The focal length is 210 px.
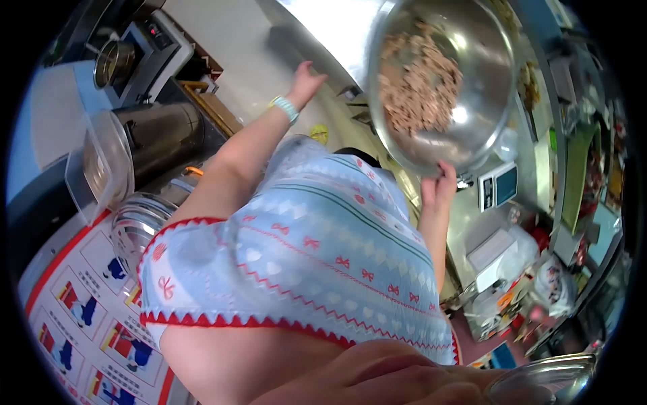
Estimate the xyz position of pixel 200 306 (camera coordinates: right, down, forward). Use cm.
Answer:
(-9.1, 7.6, 12.2)

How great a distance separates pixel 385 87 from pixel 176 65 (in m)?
1.049

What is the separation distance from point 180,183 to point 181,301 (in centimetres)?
42.3

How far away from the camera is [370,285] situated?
20.9 centimetres

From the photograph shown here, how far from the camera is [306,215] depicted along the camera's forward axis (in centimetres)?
22.4

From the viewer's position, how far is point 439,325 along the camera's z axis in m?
0.201

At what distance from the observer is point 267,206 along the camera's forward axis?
9.13 inches

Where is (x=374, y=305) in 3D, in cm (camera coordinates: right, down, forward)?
(5.5, 10.5, 19.3)

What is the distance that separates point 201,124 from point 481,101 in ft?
3.399

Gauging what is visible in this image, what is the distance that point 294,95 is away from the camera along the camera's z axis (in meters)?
0.402

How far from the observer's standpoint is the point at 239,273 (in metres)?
0.155

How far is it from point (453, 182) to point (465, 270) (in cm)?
69.5

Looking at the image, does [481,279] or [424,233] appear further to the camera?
[481,279]

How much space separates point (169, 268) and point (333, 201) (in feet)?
0.629

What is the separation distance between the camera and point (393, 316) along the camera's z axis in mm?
191

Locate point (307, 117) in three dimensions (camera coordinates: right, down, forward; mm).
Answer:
(-96, -578, 1288)

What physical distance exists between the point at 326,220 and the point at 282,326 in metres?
0.123

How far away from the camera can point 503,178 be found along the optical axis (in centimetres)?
53.4

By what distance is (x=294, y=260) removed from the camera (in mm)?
189
